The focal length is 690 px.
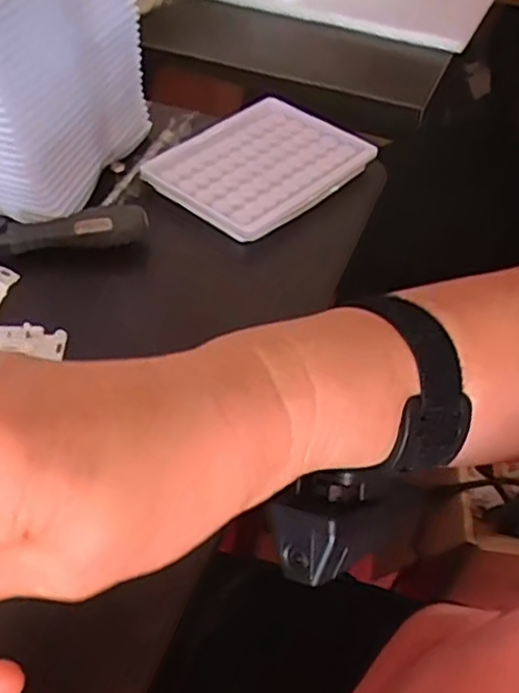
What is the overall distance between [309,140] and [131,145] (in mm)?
120

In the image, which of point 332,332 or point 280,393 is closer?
point 280,393

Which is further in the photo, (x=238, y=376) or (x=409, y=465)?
(x=409, y=465)

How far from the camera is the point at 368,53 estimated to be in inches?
25.14

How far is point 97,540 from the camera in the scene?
0.529ft

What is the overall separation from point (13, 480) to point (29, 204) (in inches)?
11.13

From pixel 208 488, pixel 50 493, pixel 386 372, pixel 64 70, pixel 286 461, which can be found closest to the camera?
pixel 50 493

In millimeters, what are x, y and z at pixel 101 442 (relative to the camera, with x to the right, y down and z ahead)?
(-38, 23, 163)

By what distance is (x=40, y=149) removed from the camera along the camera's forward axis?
37.6 centimetres

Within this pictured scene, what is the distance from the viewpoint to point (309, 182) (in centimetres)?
44.7

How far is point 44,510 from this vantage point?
0.501 feet

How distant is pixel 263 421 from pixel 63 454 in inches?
2.36

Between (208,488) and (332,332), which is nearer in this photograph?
(208,488)

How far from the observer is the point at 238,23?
0.602 metres

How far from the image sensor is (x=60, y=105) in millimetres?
384

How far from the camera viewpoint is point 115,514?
16.2 cm

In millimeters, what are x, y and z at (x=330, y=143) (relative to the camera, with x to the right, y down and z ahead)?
(48, -136, 471)

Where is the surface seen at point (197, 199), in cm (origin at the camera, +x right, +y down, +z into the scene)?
(-3.8, -8.9, 42.3)

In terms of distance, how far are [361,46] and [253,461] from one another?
0.540 meters

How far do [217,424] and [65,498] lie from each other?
47 mm

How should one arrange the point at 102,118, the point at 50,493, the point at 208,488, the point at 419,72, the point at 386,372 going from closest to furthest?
the point at 50,493
the point at 208,488
the point at 386,372
the point at 102,118
the point at 419,72

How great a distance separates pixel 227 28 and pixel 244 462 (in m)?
0.501

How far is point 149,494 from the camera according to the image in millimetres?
167
